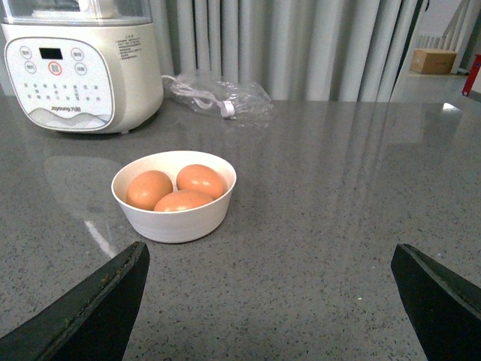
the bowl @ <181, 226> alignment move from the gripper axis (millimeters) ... left: 59 and down: 90
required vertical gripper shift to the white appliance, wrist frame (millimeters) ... up: 17
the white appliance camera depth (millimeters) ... 407
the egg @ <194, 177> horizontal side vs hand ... left
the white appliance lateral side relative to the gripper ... left
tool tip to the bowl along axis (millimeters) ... 129
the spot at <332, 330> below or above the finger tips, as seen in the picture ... below
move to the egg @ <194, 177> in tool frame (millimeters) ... left: 56, down: 78 and forward: 194
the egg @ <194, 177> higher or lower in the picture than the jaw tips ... higher
